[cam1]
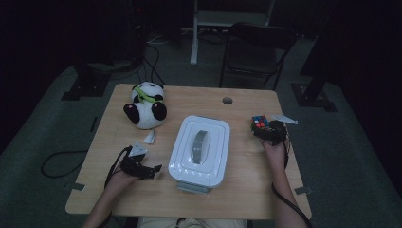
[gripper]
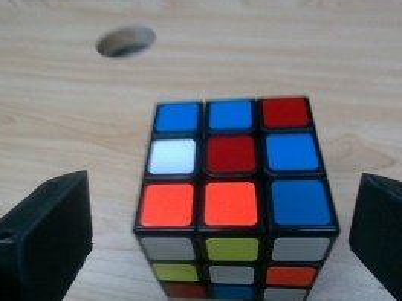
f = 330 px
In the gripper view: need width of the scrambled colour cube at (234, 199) 0.051 meters.
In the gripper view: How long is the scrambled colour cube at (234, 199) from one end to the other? 0.073 meters.
